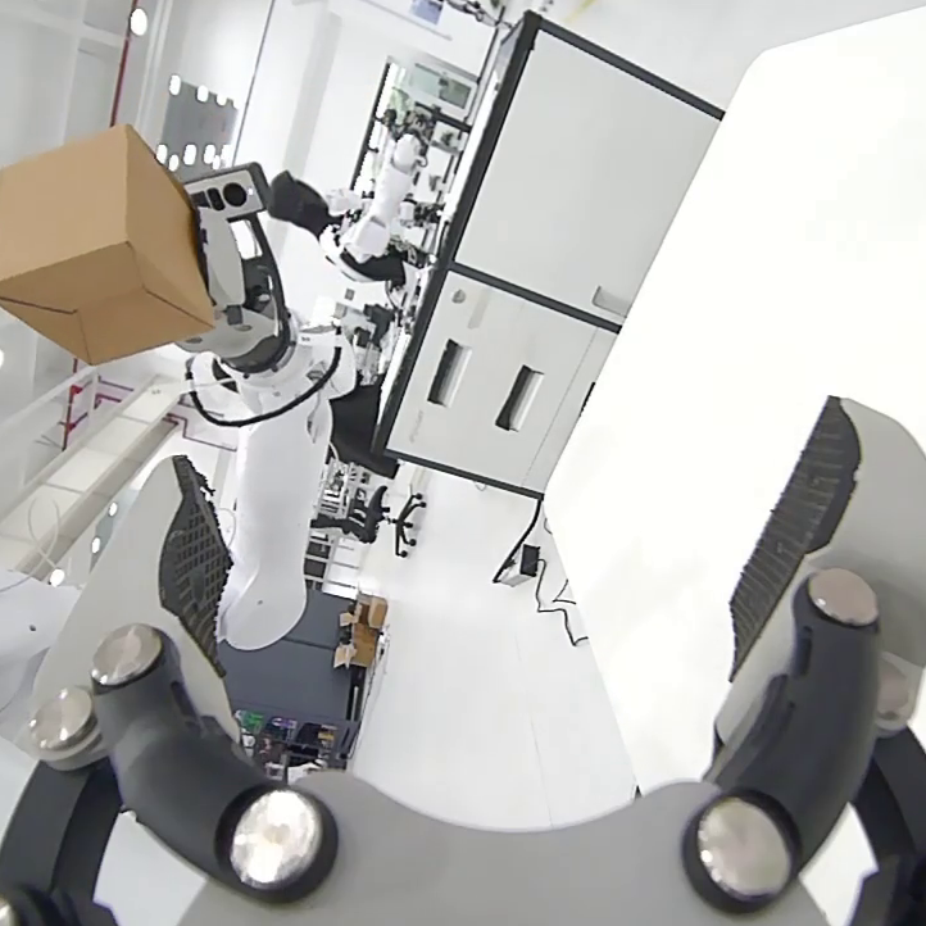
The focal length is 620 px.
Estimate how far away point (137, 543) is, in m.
0.095
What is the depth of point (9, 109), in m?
3.893
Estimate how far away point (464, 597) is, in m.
3.235
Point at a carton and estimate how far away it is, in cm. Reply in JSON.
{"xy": [90, 267], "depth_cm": 29.1}
